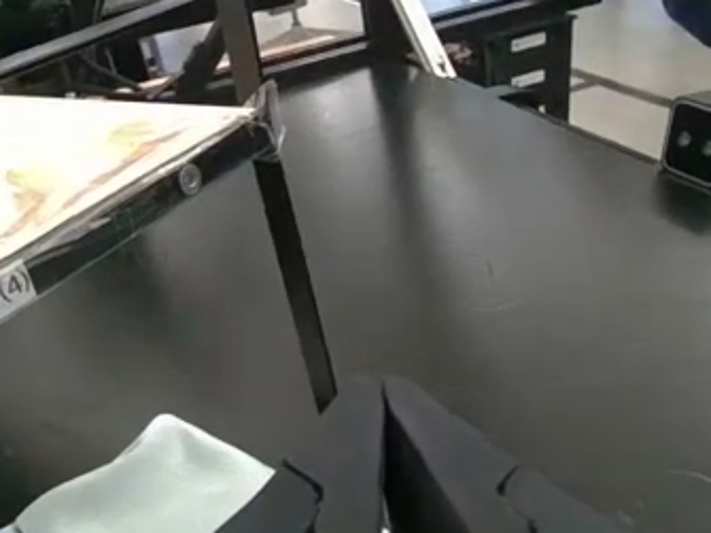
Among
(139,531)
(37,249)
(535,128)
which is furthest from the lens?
(535,128)

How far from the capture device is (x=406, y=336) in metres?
0.331

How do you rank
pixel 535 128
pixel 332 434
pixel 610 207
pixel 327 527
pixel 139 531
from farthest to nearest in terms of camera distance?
1. pixel 535 128
2. pixel 610 207
3. pixel 139 531
4. pixel 332 434
5. pixel 327 527

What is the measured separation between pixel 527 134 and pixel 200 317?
28.8 centimetres

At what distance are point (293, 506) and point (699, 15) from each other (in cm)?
70.1

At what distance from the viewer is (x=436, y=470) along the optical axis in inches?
2.92

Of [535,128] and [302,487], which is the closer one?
[302,487]

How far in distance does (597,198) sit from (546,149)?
83mm

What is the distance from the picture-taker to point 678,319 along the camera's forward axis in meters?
0.315

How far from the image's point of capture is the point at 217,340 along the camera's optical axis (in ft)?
1.140

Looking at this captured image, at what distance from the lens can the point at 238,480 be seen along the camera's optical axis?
24.9cm

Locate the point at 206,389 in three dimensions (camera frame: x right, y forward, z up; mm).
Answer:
(-70, 316, -58)

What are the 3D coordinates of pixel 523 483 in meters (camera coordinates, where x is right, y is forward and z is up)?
(0.017, 0.071, -0.022)

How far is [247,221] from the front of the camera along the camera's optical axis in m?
0.460

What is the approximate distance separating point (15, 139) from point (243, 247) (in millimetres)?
239

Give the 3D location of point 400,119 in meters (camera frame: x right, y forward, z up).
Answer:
(0.036, 0.588, 0.123)

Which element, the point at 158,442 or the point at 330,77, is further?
the point at 330,77

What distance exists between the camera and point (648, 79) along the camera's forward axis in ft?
10.068

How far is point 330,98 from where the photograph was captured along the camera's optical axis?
660 millimetres

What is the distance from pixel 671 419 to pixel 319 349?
13.7 centimetres

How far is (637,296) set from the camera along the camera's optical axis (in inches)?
13.12

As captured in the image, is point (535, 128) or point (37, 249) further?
point (535, 128)

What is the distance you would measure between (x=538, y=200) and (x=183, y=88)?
0.434 m
